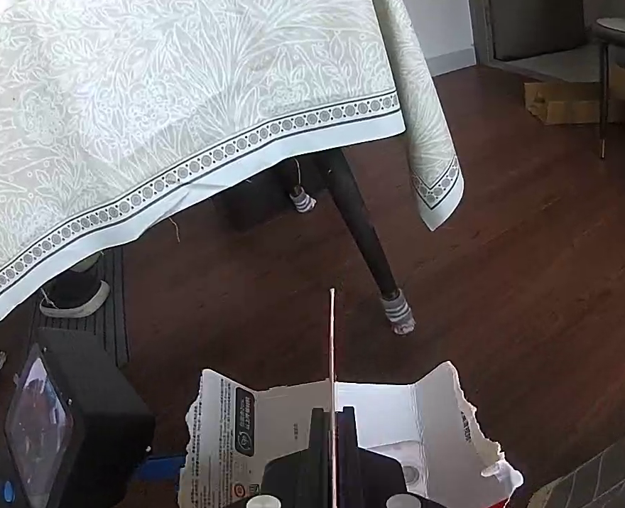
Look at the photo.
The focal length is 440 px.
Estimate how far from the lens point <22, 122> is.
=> 34.9 cm.
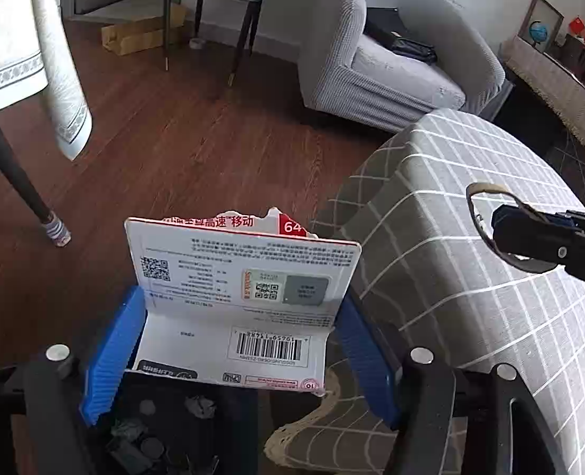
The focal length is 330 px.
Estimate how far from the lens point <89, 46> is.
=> 118.0 cm.
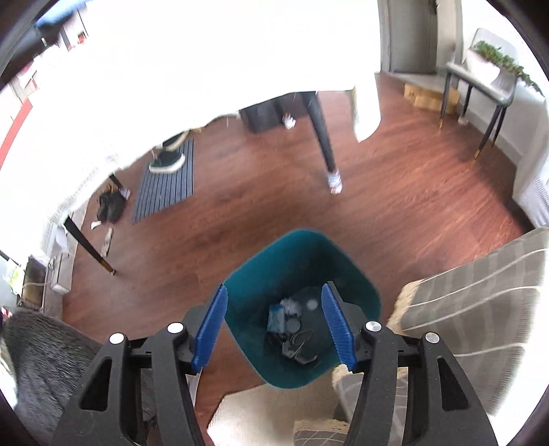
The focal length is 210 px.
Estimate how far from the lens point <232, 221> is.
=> 78.6 cm.
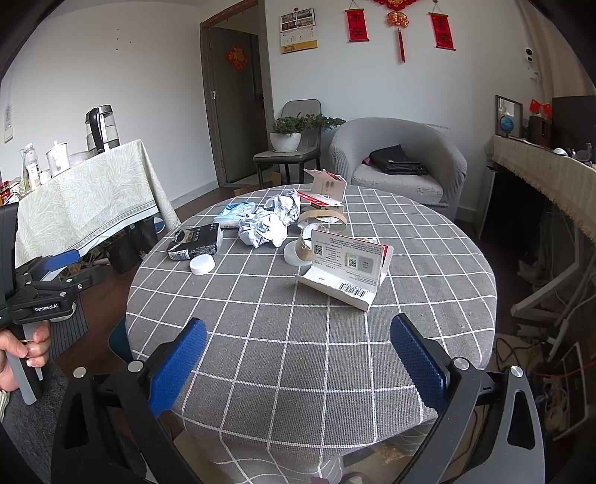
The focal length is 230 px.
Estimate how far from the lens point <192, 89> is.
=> 176.2 cm.
